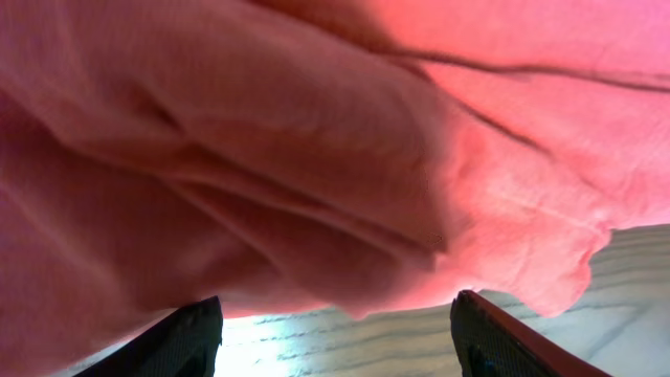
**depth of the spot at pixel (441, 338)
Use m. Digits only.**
0.162

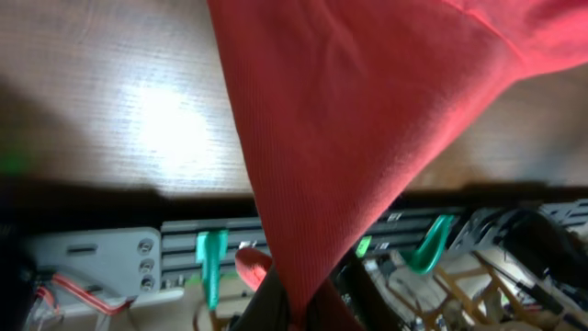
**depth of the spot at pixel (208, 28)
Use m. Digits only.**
0.163

